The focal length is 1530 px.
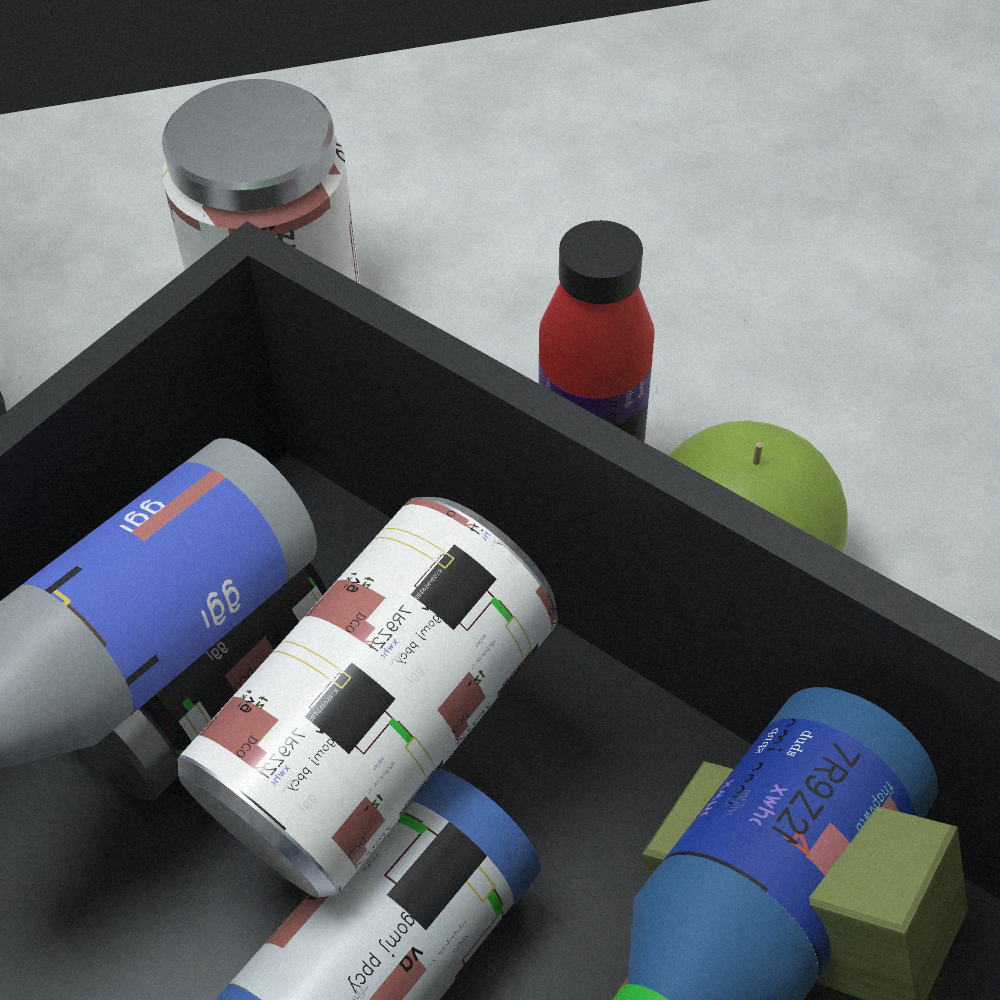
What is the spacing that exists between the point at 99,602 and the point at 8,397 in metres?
0.254

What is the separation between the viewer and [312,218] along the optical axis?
63.5 centimetres

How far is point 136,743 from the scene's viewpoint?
0.522 metres

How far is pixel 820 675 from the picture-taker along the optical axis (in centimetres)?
51.5

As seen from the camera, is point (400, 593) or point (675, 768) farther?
point (675, 768)

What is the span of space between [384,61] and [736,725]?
1.467 feet

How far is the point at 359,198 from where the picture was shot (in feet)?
2.530

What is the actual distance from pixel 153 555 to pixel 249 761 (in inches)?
2.97

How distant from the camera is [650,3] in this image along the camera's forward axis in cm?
218.6

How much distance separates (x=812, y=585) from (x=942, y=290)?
294mm

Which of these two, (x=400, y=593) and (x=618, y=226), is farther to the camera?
(x=618, y=226)

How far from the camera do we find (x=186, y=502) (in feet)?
1.633

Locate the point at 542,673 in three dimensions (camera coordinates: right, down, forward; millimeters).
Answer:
(17, 68, 596)

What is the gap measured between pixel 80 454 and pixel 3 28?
1835 mm

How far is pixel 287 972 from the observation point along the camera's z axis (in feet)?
1.542

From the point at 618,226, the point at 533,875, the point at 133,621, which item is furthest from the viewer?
the point at 618,226

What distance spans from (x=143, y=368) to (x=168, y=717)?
12.7cm

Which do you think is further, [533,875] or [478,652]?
[533,875]

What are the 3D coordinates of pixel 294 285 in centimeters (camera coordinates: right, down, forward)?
(-7.6, -8.0, 56.6)

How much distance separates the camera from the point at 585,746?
0.576 metres

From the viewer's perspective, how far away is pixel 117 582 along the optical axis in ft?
1.563

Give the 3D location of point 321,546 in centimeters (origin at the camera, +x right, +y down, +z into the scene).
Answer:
(-7.4, 1.9, 63.5)

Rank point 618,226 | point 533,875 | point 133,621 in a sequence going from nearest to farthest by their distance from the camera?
point 133,621 < point 533,875 < point 618,226
